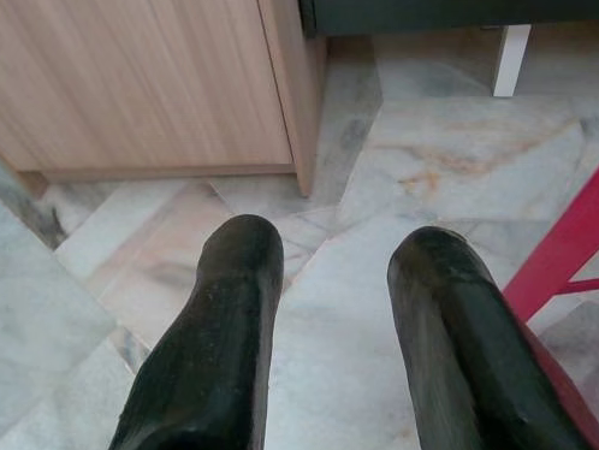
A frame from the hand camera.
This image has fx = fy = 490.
pixel (x=82, y=124) camera range ... 807 millimetres
measured depth of pixel (x=224, y=49) ... 657 millimetres
line length pixel (x=182, y=325) to pixel (x=179, y=25) ... 646 millimetres
